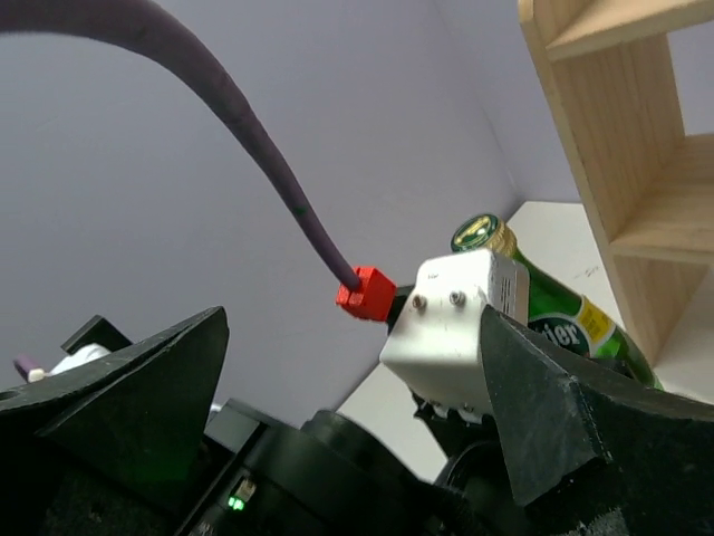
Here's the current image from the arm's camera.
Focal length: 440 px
What's the distance to the small Perrier bottle located at (561, 315) from the camera position? 20.8 cm
Should the hand be moved left or right to match up with the small Perrier bottle located at (561, 315)? Right
